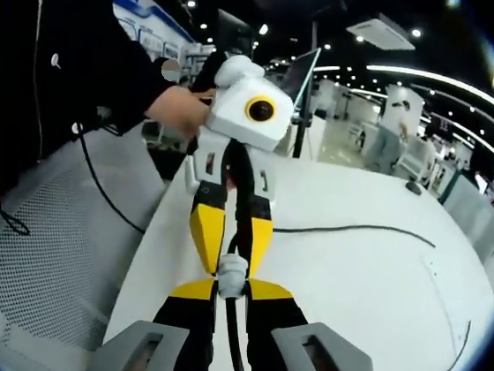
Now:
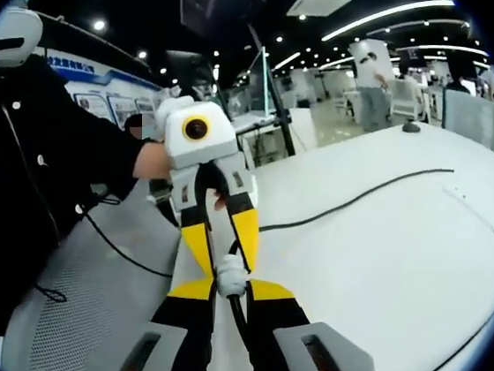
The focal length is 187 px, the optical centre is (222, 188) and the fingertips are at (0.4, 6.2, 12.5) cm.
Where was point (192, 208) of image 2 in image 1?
[215, 185]
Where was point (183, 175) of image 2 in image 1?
[213, 139]
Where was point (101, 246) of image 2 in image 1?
[82, 174]
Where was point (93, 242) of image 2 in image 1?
[76, 168]
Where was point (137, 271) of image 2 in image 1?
[109, 213]
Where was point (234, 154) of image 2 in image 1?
[268, 151]
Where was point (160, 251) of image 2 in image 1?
[140, 200]
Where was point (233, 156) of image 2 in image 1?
[266, 153]
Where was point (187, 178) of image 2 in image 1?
[216, 146]
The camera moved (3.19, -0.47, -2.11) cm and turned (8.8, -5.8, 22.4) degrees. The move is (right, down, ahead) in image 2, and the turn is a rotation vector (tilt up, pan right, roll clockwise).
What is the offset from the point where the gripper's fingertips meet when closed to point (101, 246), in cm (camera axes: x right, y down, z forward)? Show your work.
Match in image 1: (82, 174)
Lens distortion: large, but it mostly cancels out here
With the camera's turn undone = (82, 174) rotated by (-8.8, 5.8, -22.4) degrees = (117, 251)
Shift in x = 117 − 101 = 16 px
Pixels from centre = 117 − 222 = -105 px
Depth = (focal length × move right − pixels from centre × move ahead) ÷ shift = (187 × 3.19 − (-105) × (-2.11)) ÷ 16 = (596.53 − 221.55) ÷ 16 = 374.98 ÷ 16 = 23.4 cm
Right of the camera ≈ -18.6 cm
Down from the camera ≈ 8.8 cm
From the fingertips = (right, down, depth) − fingertips = (-18.6, 8.8, 23.4) − (0.4, 6.2, 12.5) = (-19.0, 2.6, 10.9) cm
If I closed now, would that point be between the fingertips? no
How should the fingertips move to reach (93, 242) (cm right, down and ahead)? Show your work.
Match in image 1: (76, 168)
Lens distortion: too large to triangulate
Depth ≈ 22.5 cm
Right of the camera ≈ -19.3 cm
Down from the camera ≈ 8.0 cm
From the fingertips = (right, down, depth) − fingertips = (-19.3, 8.0, 22.5) − (0.4, 6.2, 12.5) = (-19.7, 1.8, 10.0) cm
If I closed now, would that point be between the fingertips? no
